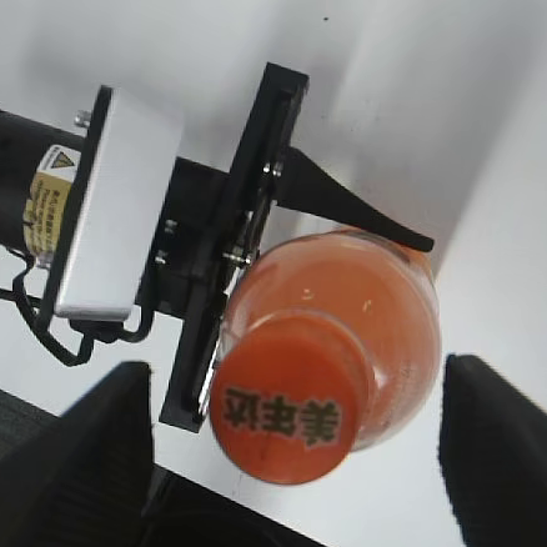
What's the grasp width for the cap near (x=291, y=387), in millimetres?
Approximately 28 mm.
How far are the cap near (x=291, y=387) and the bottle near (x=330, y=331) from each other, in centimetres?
Approximately 1.4 cm.
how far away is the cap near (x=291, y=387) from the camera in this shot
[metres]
Approximately 0.109 m.
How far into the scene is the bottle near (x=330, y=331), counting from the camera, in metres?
Approximately 0.116 m.
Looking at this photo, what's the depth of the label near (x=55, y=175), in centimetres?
Approximately 24.1 cm.
